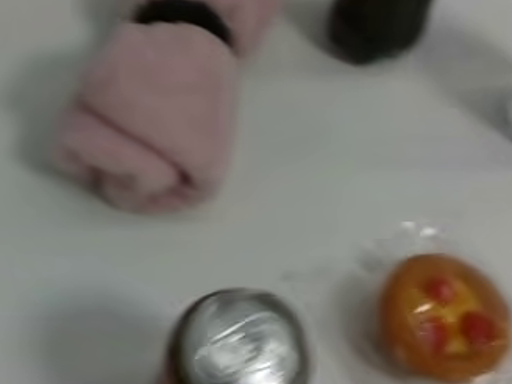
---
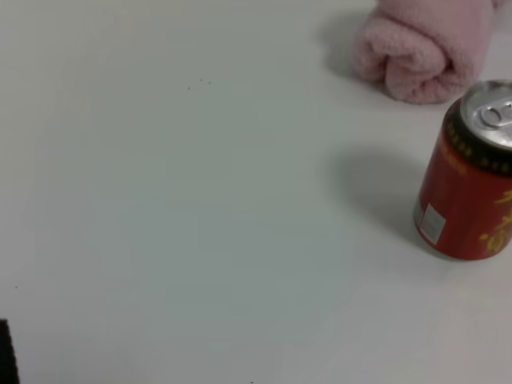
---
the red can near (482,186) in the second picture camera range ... 358 mm
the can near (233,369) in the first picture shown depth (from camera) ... 390 mm
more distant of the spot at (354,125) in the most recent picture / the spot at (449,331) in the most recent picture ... The spot at (354,125) in the most recent picture
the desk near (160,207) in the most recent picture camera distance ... 449 mm
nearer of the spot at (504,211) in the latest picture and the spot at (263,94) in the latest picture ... The spot at (504,211) in the latest picture
